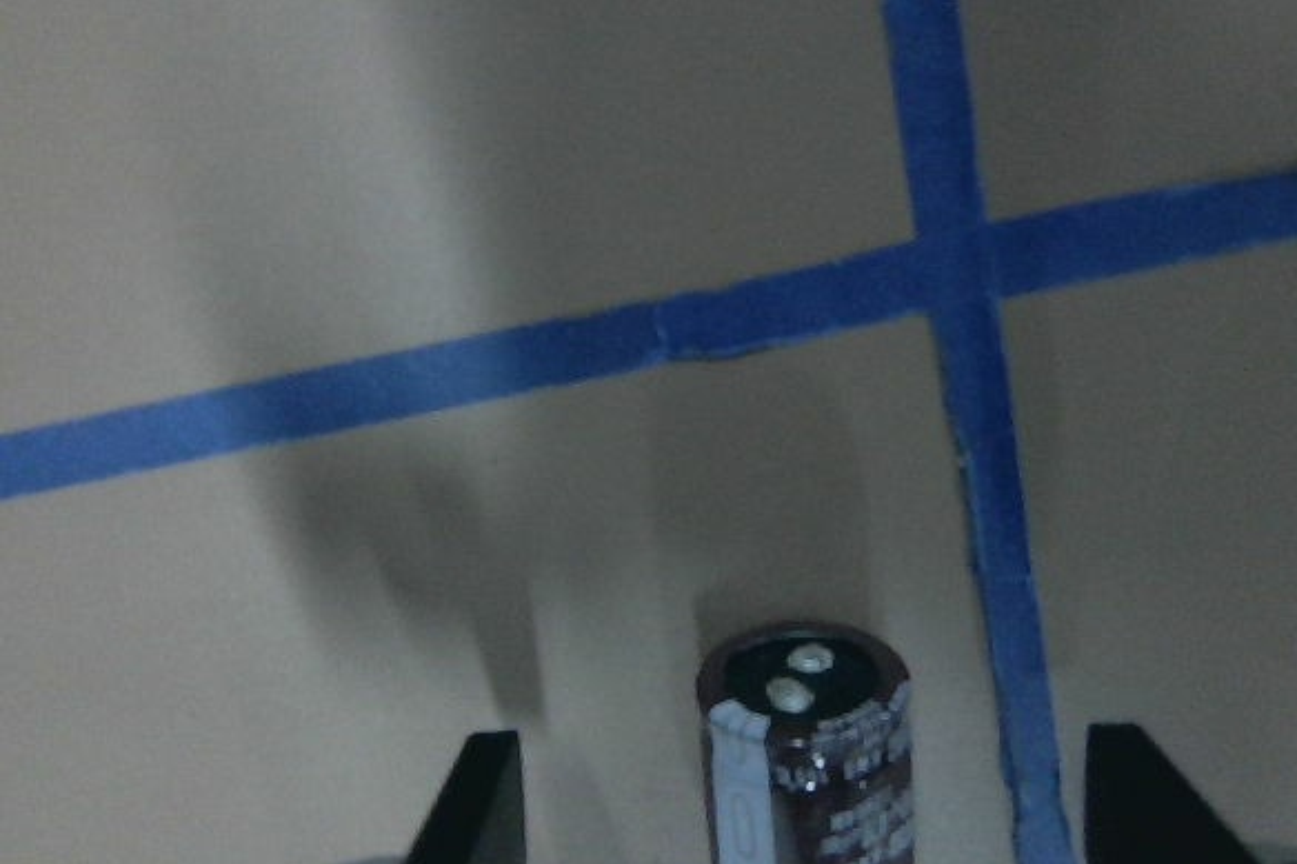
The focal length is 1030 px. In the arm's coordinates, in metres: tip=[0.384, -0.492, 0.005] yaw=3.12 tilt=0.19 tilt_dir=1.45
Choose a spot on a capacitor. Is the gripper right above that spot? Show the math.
Capacitor: pixel (802, 698)
Where the gripper would land: (796, 761)
Error right in the image ≈ 0.000 m
Error up in the image ≈ 0.015 m
Image right, in the arm's axes = (cos(yaw), sin(yaw)) = (cos(3.12), sin(3.12)) = (-1.000, 0.022)
Image up, in the arm's axes = (-sin(yaw), cos(yaw)) = (-0.022, -1.000)
Move = error right · image right + error up · image up = 0.000 · (-1.000, 0.022) + 0.015 · (-0.022, -1.000) = (0.000, -0.015) m
Goal = tip + move = (0.384, -0.492) + (0.000, -0.015) = (0.384, -0.507) m
Distance to move = √(0.000² + (-0.015)²) = 0.015 m
Lined up (within 0.02 m)? 0.015 < 0.02, so yes
